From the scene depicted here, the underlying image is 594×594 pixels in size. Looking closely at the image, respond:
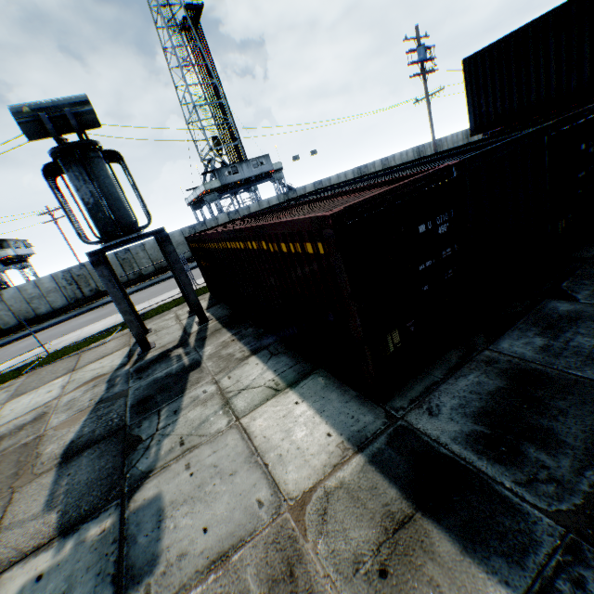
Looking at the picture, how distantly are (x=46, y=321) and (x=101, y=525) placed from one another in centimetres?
2731

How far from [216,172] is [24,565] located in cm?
3412

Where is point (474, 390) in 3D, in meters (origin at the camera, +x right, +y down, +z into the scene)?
(2.57, 1.35, 4.30)

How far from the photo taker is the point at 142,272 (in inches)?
1094

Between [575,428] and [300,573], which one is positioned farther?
[575,428]

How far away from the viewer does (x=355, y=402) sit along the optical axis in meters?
4.84

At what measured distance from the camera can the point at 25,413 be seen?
8.72m

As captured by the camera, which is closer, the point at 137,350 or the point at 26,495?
the point at 26,495

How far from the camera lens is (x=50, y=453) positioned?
6.35m

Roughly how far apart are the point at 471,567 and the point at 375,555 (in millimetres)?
824

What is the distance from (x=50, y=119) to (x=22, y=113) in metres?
0.53

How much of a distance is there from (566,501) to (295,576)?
2.68 metres

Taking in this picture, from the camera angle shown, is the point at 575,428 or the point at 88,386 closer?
the point at 575,428

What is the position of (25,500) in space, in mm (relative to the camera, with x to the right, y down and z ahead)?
(-4777, 3585, 5227)

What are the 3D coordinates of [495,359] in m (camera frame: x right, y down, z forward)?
(3.15, 1.00, 4.72)

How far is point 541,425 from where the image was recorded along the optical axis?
3.52 m

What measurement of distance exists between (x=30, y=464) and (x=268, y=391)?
5293 millimetres

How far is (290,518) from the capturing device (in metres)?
3.47

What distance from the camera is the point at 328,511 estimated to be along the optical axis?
3400 millimetres

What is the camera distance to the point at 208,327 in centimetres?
1052

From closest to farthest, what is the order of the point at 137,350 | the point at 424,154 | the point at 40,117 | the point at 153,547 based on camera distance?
the point at 153,547
the point at 40,117
the point at 137,350
the point at 424,154

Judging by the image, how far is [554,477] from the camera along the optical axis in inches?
118

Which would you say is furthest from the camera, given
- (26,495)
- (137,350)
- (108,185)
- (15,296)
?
(15,296)
